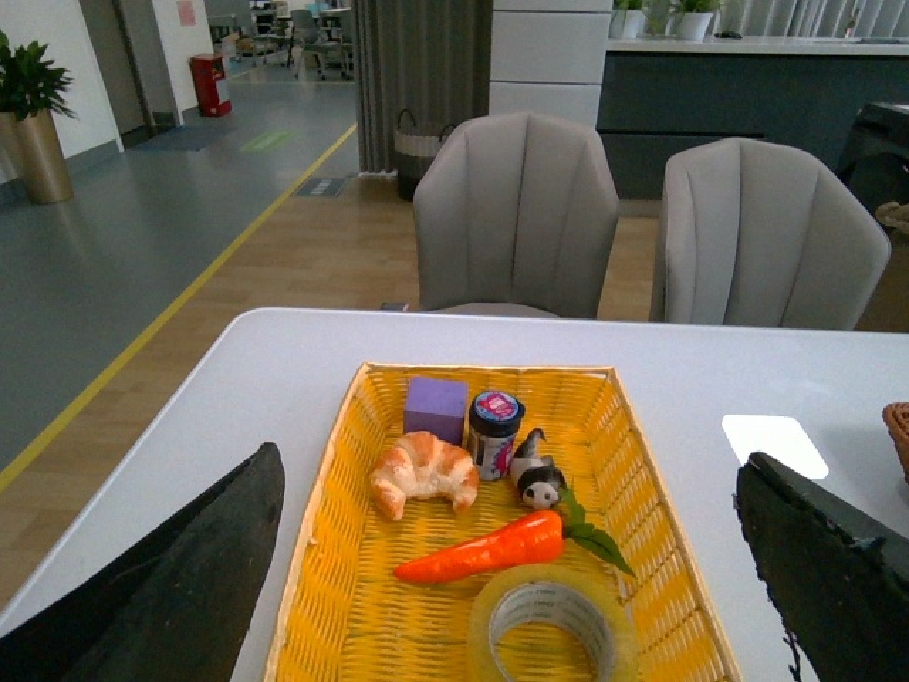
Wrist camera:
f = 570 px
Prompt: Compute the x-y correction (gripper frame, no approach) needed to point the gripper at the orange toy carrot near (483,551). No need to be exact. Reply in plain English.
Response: In the gripper frame, pointing the fingers straight at the orange toy carrot near (483,551) calls for a shift of 1 inch right and 11 inches down.

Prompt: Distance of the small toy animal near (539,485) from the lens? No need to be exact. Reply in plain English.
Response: Roughly 20 inches from the viewpoint.

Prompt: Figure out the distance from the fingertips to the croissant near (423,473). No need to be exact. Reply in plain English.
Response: 16 inches in a straight line.

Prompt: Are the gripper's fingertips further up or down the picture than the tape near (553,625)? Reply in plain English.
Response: The gripper's fingertips are further up in the picture.

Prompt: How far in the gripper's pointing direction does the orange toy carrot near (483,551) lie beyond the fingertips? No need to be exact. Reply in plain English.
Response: Close to 9 inches.

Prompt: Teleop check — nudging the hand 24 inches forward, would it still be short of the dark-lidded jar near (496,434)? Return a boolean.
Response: false

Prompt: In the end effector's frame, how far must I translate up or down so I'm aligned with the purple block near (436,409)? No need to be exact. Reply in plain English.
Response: The gripper's vertical error to the purple block near (436,409), expressed in its own frame, is 10 inches down.

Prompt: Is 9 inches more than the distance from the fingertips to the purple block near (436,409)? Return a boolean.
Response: false

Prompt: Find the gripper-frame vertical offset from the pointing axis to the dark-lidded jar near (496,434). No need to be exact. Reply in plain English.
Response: The gripper's vertical error to the dark-lidded jar near (496,434), expressed in its own frame, is 10 inches down.

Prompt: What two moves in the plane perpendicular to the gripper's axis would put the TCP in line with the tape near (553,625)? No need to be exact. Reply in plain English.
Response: To center the tape near (553,625) on the tool axis, the gripper moves 3 inches right and 13 inches down.

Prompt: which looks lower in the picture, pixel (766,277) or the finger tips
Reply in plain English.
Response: In the picture, the finger tips appear lower than pixel (766,277).

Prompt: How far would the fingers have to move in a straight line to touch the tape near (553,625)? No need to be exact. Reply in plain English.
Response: About 15 inches straight-line.

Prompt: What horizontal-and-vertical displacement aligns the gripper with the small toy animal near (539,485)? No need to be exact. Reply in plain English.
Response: 3 inches right and 11 inches down should do it.

